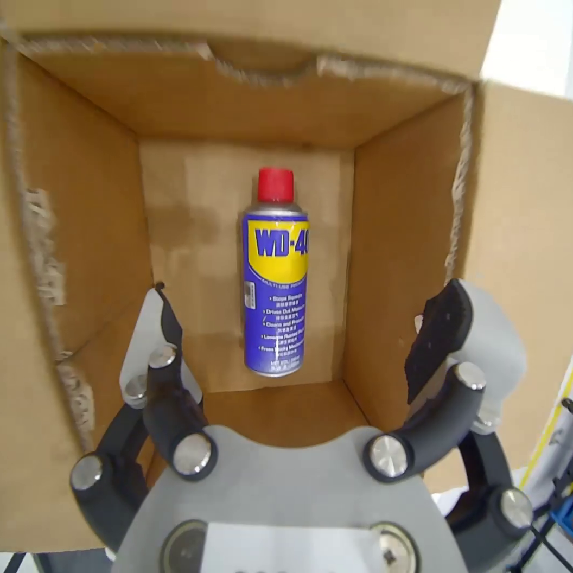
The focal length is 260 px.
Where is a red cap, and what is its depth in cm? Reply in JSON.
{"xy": [275, 184], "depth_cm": 21.9}
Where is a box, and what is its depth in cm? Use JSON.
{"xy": [121, 130], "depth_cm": 20.1}
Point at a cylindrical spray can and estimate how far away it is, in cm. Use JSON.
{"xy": [275, 227], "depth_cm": 21.4}
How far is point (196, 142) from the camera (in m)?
0.244
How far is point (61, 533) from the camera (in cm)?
15.0
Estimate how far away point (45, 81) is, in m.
0.116
